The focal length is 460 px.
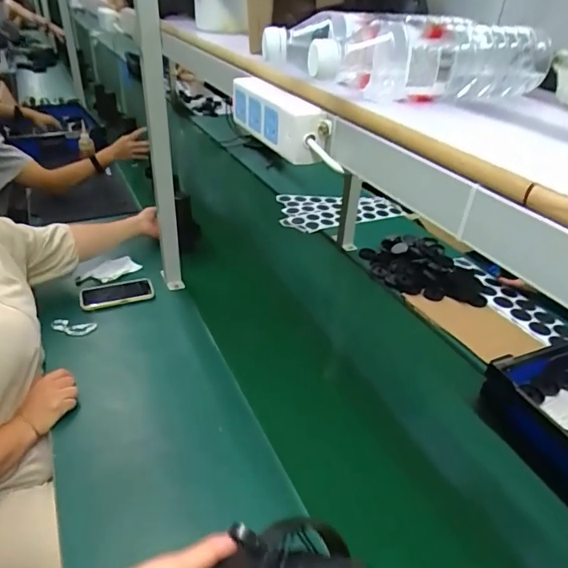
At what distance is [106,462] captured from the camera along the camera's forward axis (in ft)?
2.74

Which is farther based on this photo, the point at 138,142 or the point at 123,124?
the point at 123,124

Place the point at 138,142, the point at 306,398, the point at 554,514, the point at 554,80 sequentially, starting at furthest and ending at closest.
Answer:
1. the point at 138,142
2. the point at 306,398
3. the point at 554,514
4. the point at 554,80

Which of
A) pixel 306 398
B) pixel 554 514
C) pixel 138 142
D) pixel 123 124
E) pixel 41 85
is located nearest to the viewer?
pixel 554 514

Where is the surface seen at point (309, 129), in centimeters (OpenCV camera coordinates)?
(2.3, -14.3, 42.3)

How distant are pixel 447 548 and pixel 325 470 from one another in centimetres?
28.4

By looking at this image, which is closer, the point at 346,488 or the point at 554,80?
the point at 554,80

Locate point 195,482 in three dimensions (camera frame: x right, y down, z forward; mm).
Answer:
(-160, 360, 827)

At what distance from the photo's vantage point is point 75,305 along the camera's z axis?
1086mm

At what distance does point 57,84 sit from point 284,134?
7.609ft

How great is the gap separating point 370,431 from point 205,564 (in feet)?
2.24

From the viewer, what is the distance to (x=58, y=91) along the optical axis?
7.522ft

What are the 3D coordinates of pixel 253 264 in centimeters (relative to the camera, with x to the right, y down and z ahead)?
(-10.3, -6.5, 152.6)

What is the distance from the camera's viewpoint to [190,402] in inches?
35.72

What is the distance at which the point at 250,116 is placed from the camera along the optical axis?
51.7 centimetres

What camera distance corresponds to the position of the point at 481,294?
3.960ft

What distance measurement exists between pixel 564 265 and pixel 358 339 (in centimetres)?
50.9

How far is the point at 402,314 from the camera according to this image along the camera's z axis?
1179 millimetres

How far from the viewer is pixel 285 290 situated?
143.0 centimetres

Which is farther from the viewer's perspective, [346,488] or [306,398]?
[306,398]

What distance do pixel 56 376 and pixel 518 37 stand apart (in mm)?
857

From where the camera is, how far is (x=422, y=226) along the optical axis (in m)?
1.61

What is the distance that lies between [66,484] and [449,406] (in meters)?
0.75
